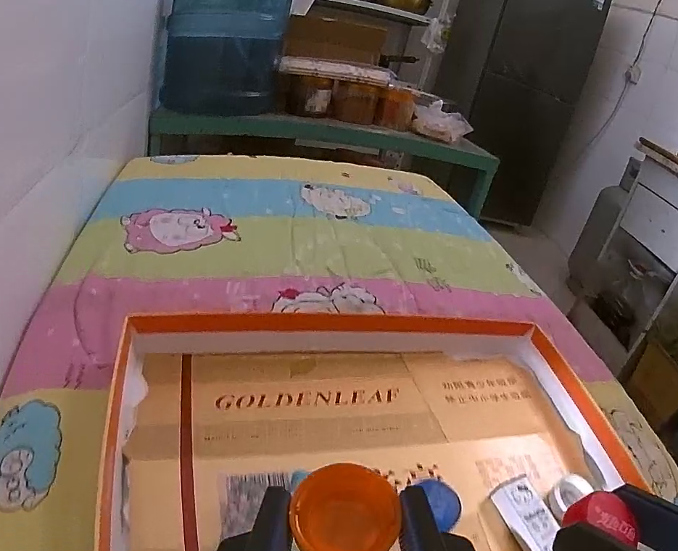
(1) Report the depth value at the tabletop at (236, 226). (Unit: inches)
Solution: 17.6 inches.
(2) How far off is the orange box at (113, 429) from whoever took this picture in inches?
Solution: 7.2 inches.
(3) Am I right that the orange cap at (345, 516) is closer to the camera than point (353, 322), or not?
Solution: Yes.
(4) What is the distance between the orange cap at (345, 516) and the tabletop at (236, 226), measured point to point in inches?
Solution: 14.7 inches.
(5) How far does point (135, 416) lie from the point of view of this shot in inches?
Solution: 8.6 inches.
